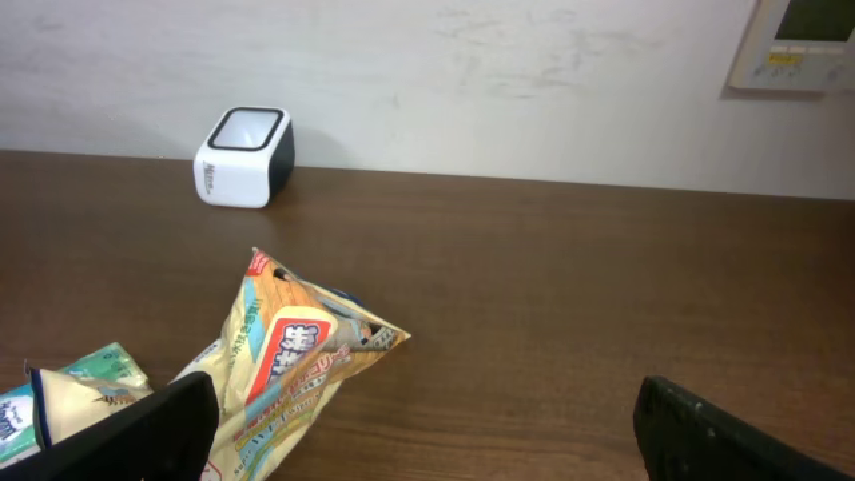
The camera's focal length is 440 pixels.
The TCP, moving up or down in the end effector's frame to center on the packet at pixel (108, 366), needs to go 4.5 inches down.
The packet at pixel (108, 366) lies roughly 10.5 inches from the fingertips.
